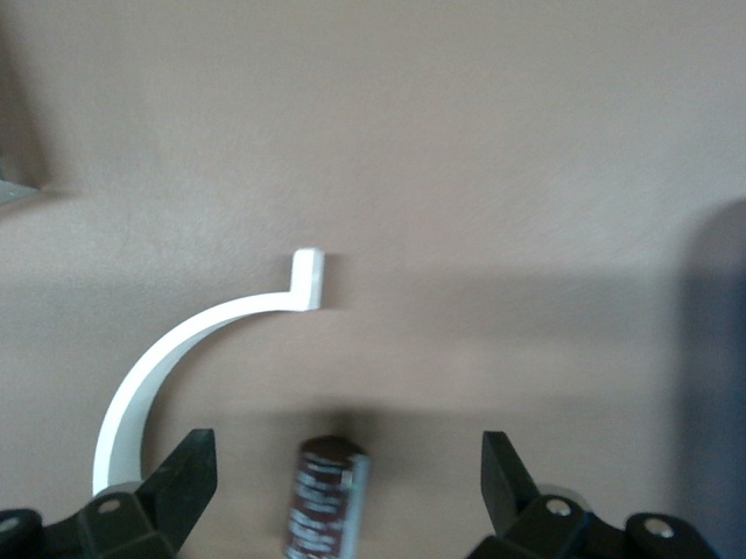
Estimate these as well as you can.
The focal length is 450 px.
- An arrow drawn on the photo from the dark brown cylindrical capacitor to the white curved bracket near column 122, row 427 points which way horizontally, left or right?
- left
- If the dark brown cylindrical capacitor and the white curved bracket were packed into a tray keeping their left-to-right order from the photo, which end would the dark brown cylindrical capacitor go in, right or left?
- right
